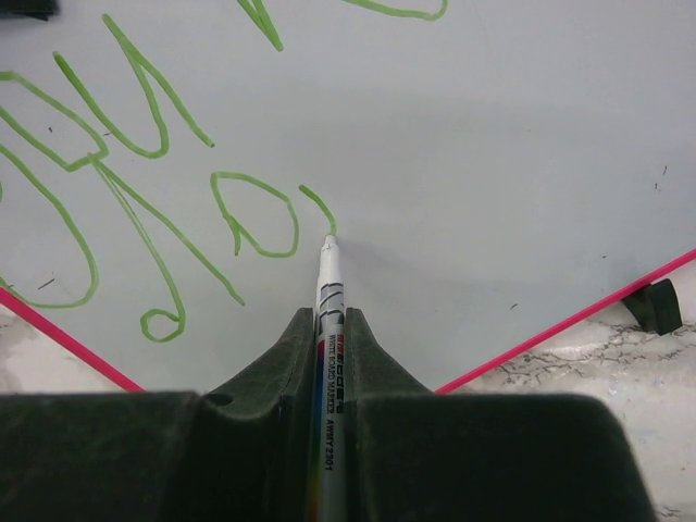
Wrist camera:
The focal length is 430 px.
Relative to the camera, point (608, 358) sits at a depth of 0.249 m.
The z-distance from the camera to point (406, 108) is 0.167 m.
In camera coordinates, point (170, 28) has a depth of 0.140 m.
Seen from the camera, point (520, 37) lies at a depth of 0.161 m.
